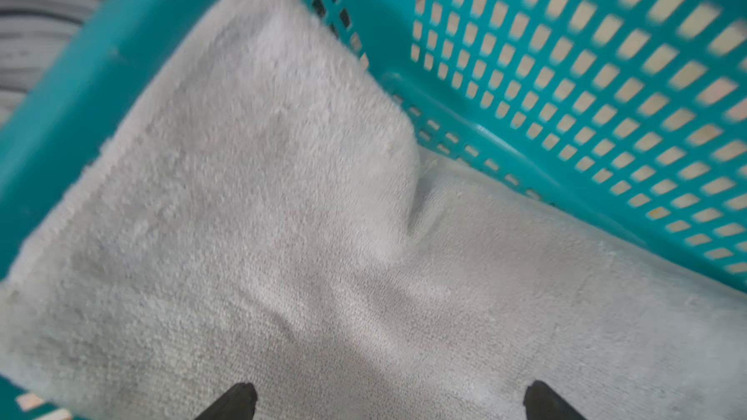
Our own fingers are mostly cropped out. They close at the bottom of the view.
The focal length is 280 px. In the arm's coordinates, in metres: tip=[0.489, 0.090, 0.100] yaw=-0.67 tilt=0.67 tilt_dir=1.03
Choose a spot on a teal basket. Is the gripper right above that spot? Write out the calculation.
Teal basket: at (607, 108)
Spot straight below the gripper: (398, 365)
Offset right in the picture ~ 0.097 m
Offset up in the picture ~ 0.108 m
Picture right, in the arm's axes = (cos(yaw), sin(yaw)) = (cos(-0.67), sin(-0.67)) = (0.784, -0.621)
Picture up, in the arm's axes = (-sin(yaw), cos(yaw)) = (0.621, 0.784)
Move = offset right * picture right + offset up * picture up = 0.097 * (0.784, -0.621) + 0.108 * (0.621, 0.784) = (0.143, 0.024) m
Target = tip + move = (0.489, 0.090) + (0.143, 0.024) = (0.632, 0.114) m
Distance to move = sqrt(0.143**2 + 0.024**2) = 0.145 m
Lined up (within 0.02 m)? 0.145 >= 0.02, so no
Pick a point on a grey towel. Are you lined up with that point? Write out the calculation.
Grey towel: at (303, 259)
Spot straight below the gripper: (398, 365)
Offset right in the picture ~ -0.045 m
Offset up in the picture ~ 0.051 m
Picture right, in the arm's axes = (cos(yaw), sin(yaw)) = (cos(-0.67), sin(-0.67)) = (0.784, -0.621)
Picture up, in the arm's axes = (-sin(yaw), cos(yaw)) = (0.621, 0.784)
Move = offset right * picture right + offset up * picture up = -0.045 * (0.784, -0.621) + 0.051 * (0.621, 0.784) = (-0.004, 0.068) m
Target = tip + move = (0.489, 0.090) + (-0.004, 0.068) = (0.485, 0.158) m
Distance to move = sqrt((-0.004)**2 + 0.068**2) = 0.068 m
Lined up (within 0.02 m)? 0.068 >= 0.02, so no
